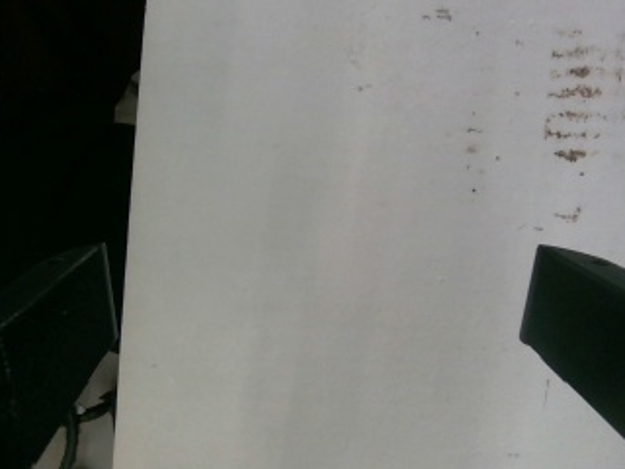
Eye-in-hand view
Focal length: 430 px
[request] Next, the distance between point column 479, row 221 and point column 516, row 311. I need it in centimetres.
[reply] 5.4
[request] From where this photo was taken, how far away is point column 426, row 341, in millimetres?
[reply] 239
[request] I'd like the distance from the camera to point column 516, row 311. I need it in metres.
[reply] 0.242
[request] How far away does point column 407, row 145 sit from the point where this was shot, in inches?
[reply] 9.3
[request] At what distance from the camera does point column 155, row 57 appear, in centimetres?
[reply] 22.5
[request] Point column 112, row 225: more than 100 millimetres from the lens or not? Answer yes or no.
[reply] Yes
